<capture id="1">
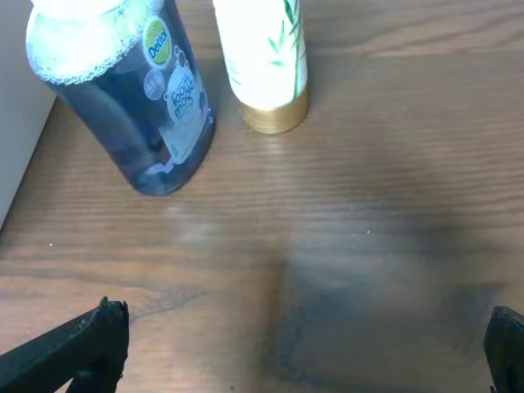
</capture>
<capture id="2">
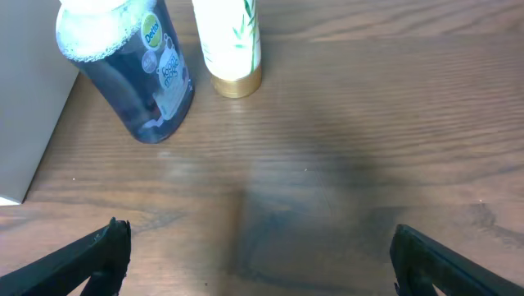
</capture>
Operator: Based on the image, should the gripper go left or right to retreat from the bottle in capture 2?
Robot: right
